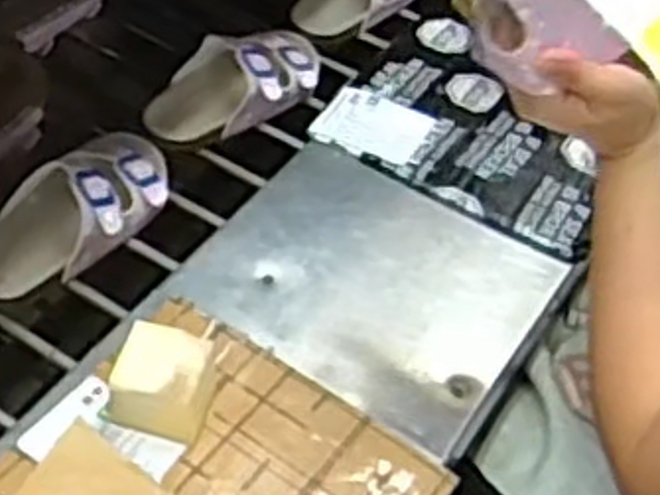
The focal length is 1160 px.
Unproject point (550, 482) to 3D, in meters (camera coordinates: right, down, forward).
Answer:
(0.156, 0.167, 0.871)

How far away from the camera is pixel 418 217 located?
0.966m

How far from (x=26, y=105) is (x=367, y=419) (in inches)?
17.08

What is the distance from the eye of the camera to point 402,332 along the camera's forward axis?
2.911 ft

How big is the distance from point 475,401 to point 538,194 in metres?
0.239

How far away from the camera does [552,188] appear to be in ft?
3.315

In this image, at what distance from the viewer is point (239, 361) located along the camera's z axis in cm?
81.5

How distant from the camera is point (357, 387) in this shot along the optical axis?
84.5cm

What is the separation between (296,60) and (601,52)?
1.439 ft

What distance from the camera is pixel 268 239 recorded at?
0.922 m

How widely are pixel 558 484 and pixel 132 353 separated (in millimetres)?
333

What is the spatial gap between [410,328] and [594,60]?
0.260 m

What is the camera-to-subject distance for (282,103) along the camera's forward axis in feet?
3.515

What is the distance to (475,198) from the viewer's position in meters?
0.986

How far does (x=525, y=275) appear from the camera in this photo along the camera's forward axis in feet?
3.088

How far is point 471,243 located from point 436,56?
24.4cm

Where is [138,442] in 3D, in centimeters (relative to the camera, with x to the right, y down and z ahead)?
(-12.3, 12.6, 74.9)

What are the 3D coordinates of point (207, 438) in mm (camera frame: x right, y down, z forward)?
(-80, 125, 765)
